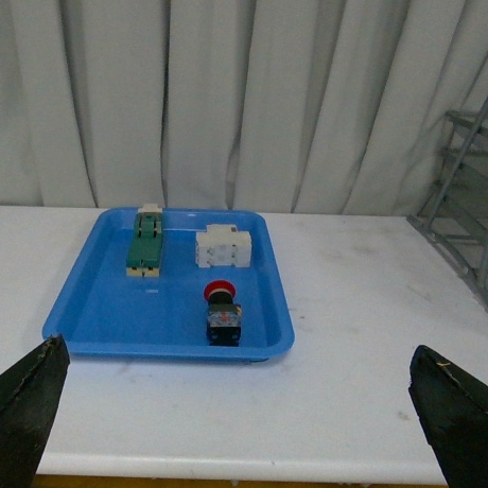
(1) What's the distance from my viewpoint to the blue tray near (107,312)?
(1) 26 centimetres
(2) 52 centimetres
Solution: (2)
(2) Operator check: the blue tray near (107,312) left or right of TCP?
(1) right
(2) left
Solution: (2)
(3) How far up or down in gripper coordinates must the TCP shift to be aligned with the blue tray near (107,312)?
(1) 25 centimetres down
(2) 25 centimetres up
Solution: (1)
